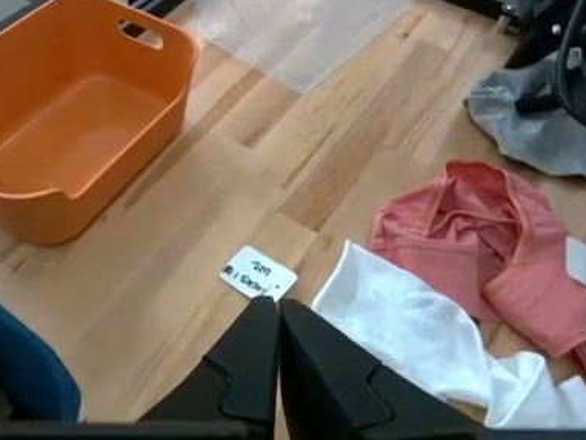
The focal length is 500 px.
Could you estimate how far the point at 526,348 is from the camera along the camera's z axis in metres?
0.366

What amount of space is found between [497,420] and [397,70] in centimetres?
35.2

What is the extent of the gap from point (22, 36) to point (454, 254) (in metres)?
0.381

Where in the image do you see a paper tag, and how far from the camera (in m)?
(259, 274), 0.371 m

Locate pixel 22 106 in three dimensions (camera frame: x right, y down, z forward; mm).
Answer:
(-237, -100, 413)

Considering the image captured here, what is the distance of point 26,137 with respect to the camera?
414mm

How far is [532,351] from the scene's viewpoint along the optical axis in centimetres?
36.5

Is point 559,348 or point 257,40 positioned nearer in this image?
point 559,348

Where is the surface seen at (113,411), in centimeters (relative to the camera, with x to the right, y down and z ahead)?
(-11.4, 12.2, 29.9)

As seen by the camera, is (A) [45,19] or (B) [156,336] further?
(A) [45,19]

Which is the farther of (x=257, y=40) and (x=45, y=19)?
(x=257, y=40)

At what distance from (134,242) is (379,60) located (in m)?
0.325

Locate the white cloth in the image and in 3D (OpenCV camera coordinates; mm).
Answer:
(426, 336), at (88, 78, 344)

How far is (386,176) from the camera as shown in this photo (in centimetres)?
44.7

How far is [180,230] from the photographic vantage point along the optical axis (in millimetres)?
385

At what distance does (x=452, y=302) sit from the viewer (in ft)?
1.172

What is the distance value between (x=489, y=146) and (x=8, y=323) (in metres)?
0.430

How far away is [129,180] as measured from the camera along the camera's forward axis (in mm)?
406

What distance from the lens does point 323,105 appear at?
0.490m
